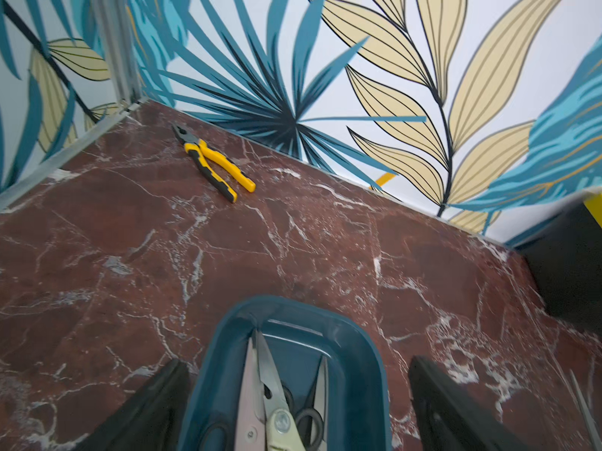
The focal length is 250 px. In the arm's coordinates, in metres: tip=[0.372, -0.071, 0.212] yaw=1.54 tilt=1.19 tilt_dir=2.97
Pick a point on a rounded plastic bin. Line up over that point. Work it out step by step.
Rounded plastic bin: pixel (304, 332)
Going straight down, the gripper lands at: (228, 415)
Error right in the picture ≈ 0.070 m
Error up in the picture ≈ 0.072 m
Picture right, in the arm's axes = (cos(yaw), sin(yaw)) = (cos(1.54), sin(1.54)) = (0.031, 1.000)
Picture up, in the arm's axes = (-sin(yaw), cos(yaw)) = (-1.000, 0.031)
Move = error right * picture right + error up * picture up = 0.070 * (0.031, 1.000) + 0.072 * (-1.000, 0.031) = (-0.070, 0.072) m
Goal = tip + move = (0.372, -0.071) + (-0.070, 0.072) = (0.302, 0.001) m
Distance to move = sqrt((-0.070)^2 + 0.072^2) = 0.100 m
Lined up before the move (within 0.02 m)? 0.100 >= 0.02, so no
